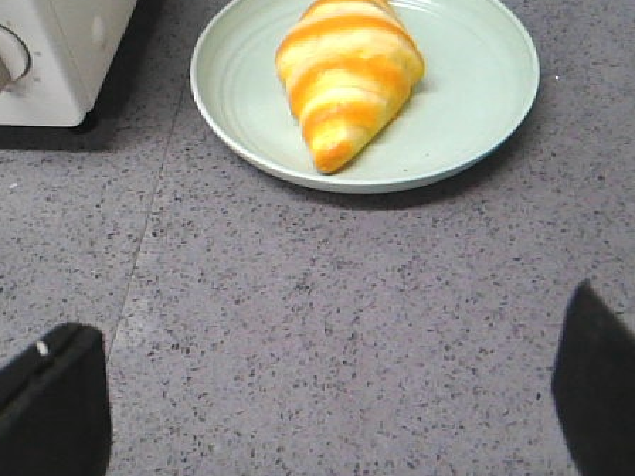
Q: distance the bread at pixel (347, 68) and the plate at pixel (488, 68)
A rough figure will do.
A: 98 mm
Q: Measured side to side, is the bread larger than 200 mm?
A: no
